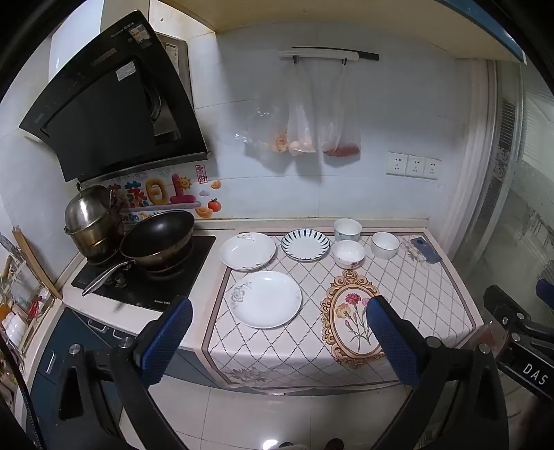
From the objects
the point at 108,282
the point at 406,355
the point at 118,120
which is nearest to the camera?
the point at 406,355

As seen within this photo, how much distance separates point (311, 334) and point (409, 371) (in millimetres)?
486

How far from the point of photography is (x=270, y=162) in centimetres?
75.1

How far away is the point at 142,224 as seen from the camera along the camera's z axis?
751 millimetres

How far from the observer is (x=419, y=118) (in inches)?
22.94

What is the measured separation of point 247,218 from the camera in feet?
2.964

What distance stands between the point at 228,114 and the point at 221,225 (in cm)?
47.6

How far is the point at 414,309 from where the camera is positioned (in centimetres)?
52.9

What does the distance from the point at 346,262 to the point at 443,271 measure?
42.4 cm

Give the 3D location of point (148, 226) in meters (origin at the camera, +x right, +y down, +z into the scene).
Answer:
(-0.549, -0.038, 0.767)

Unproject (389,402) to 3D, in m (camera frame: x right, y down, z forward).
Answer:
(0.633, 0.970, 0.814)

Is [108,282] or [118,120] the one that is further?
[108,282]

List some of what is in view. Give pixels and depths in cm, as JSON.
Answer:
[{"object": "black wok", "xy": [158, 239], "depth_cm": 77.1}, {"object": "blue-striped plate", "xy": [305, 244], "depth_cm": 81.2}, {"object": "glazed white plate", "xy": [266, 298], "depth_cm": 61.3}, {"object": "blue phone", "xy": [427, 250], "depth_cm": 72.2}]

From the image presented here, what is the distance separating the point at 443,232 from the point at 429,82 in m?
0.650

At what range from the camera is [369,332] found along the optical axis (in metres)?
0.495

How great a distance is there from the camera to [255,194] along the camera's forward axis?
2.741 feet

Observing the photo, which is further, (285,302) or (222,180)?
(222,180)

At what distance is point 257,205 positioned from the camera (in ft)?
2.834
